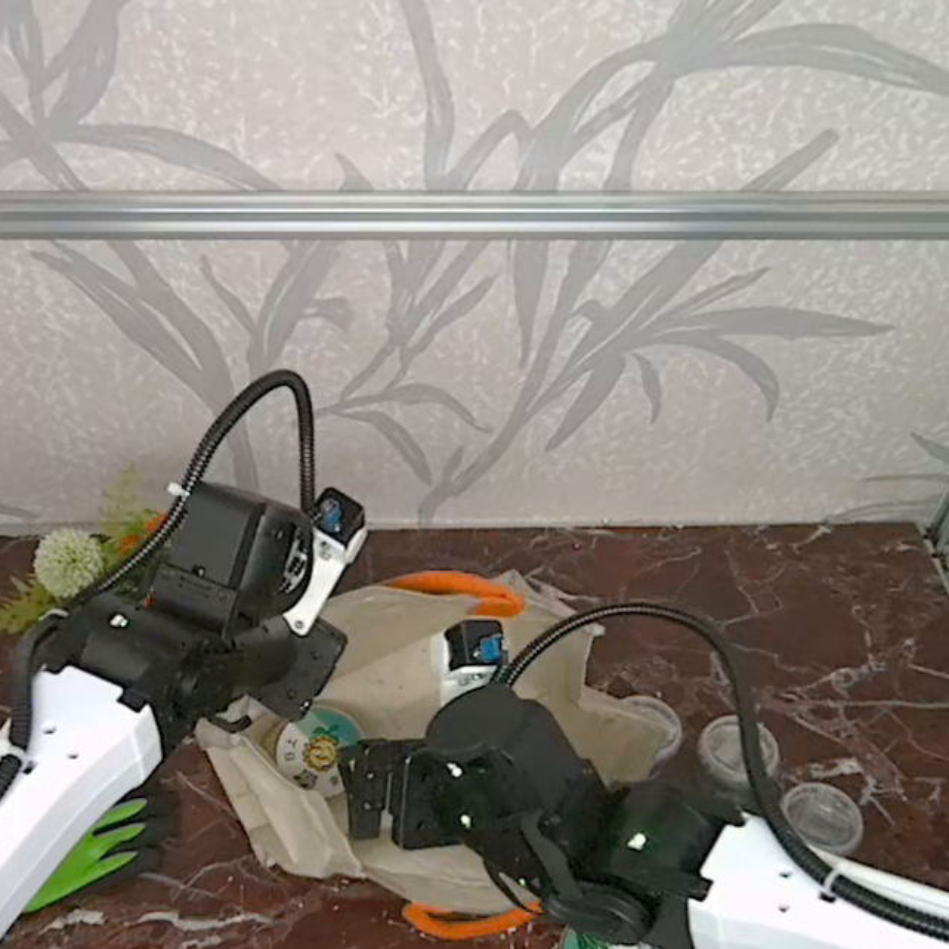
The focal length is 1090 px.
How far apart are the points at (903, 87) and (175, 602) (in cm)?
76.0
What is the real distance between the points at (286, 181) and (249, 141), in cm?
4.5
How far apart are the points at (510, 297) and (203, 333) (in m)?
0.303
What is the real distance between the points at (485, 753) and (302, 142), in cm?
61.6
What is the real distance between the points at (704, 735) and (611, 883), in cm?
47.7
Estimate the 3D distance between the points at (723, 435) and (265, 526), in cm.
73.5
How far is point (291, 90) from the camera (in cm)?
90.6
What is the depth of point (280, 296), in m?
1.049
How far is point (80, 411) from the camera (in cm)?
114.6
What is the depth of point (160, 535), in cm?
61.6
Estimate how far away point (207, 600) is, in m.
0.600
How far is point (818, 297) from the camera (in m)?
1.061
